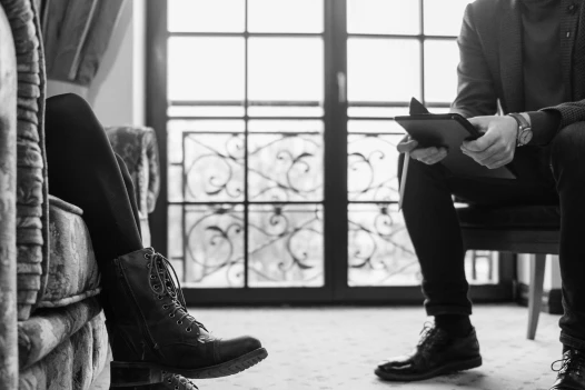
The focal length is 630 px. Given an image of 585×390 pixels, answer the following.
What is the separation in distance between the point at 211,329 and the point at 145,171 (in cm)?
61

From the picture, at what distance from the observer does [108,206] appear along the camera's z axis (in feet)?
3.14

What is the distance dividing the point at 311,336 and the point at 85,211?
1.25 metres

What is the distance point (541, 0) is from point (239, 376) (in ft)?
3.72

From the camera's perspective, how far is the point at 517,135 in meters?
1.26

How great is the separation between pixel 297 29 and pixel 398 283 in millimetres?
1288

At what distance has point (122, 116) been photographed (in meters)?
2.59

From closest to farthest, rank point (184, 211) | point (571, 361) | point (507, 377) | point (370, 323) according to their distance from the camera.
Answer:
point (571, 361)
point (507, 377)
point (370, 323)
point (184, 211)

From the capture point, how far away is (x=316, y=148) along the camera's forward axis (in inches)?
117

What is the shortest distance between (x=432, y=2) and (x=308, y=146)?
0.91 metres

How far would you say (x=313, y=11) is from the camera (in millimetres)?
3030

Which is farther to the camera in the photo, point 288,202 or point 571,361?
point 288,202

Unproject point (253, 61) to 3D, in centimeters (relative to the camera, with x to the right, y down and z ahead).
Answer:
(-19, -62, 298)

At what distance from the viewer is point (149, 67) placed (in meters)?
2.89

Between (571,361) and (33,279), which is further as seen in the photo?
(571,361)

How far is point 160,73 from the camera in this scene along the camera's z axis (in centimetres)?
288

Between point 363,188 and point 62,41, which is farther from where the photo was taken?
point 363,188

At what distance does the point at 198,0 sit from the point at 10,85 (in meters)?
2.49

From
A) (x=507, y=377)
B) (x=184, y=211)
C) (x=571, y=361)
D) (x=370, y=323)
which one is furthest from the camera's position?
(x=184, y=211)

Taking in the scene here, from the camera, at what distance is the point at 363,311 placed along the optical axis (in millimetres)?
2697

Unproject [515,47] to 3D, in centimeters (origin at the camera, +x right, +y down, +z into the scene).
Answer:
(53, -35, 156)

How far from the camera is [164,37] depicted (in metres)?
2.91

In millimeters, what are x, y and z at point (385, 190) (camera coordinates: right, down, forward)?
(435, -19, 2987)
